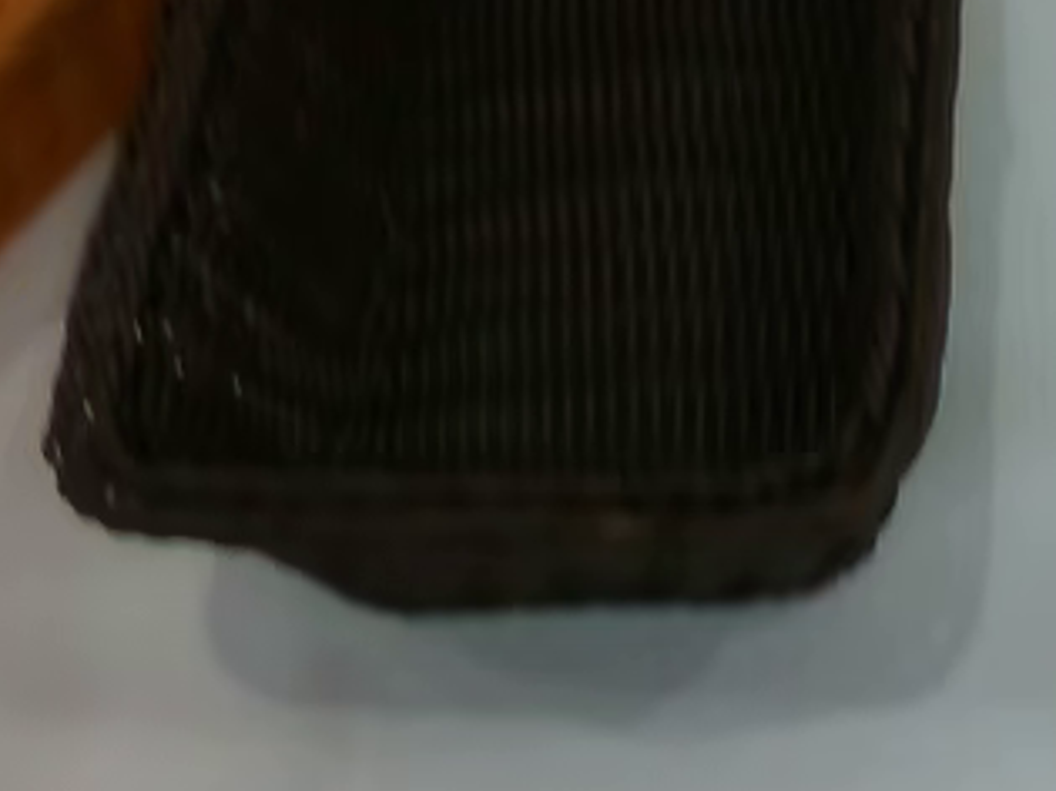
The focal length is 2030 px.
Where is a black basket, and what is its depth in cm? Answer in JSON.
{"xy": [541, 125], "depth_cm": 61.2}
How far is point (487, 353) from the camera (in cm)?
57.1
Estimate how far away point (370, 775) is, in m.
0.51
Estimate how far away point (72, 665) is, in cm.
53.9
